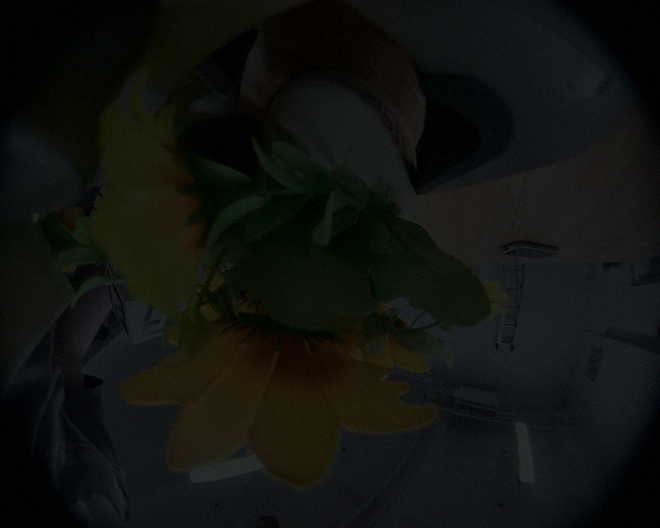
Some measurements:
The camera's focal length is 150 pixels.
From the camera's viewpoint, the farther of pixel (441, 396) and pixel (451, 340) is pixel (451, 340).
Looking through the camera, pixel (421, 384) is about 2.74 m away.
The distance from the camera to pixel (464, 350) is 2.61 m.
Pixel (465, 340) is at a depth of 2.64 m.
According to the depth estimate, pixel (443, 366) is 2.85 m from the camera.
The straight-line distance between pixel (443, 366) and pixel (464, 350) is 0.64 m.
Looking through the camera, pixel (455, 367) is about 2.66 m away.
